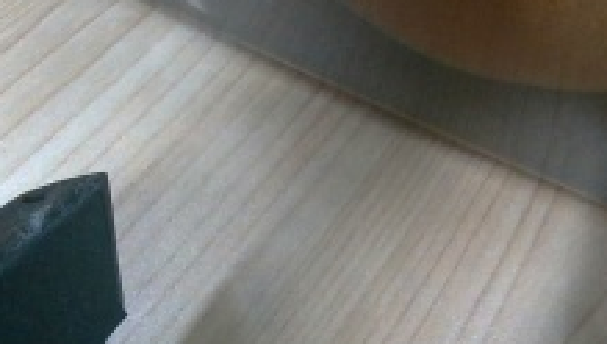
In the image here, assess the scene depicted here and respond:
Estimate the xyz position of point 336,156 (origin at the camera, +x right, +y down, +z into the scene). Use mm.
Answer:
(7, -3, 127)

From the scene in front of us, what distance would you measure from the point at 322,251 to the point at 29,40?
0.086 m

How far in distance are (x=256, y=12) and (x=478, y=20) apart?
49 mm

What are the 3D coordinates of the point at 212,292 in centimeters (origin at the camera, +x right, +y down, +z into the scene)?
(-1.7, 2.3, 11.6)

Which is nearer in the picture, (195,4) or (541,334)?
(541,334)

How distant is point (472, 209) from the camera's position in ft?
0.393

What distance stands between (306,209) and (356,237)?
0.012 m

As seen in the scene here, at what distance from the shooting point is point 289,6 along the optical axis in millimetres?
104

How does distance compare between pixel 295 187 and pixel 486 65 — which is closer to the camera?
pixel 486 65

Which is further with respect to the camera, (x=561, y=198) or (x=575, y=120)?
(x=561, y=198)

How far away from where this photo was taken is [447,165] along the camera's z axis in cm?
12.4

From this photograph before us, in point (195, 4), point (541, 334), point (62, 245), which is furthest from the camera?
point (195, 4)

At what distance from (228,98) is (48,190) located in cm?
5.6

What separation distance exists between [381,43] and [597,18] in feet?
0.115

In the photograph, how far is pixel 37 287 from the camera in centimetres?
7.4

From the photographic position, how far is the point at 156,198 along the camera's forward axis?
0.411ft

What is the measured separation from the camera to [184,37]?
0.143 m

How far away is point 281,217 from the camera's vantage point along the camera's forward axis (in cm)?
12.2

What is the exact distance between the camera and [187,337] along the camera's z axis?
113 millimetres

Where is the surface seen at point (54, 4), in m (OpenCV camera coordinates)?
(-0.059, -0.040, 0.149)

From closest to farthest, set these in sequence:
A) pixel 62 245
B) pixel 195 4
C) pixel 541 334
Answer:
pixel 62 245, pixel 541 334, pixel 195 4

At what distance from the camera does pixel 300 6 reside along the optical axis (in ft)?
0.338

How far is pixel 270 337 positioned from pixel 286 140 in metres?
0.041
